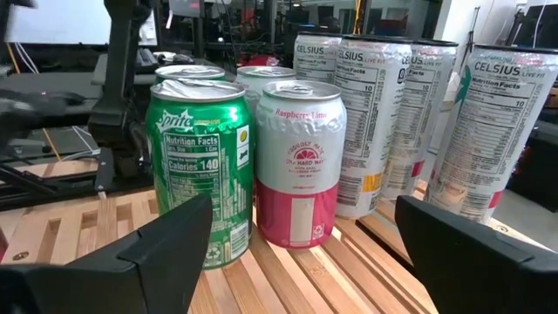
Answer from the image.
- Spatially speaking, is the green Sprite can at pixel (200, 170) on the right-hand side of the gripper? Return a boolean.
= false
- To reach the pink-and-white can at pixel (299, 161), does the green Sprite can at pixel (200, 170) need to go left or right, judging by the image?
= right
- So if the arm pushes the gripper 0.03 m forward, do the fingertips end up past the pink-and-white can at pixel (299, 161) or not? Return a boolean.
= false
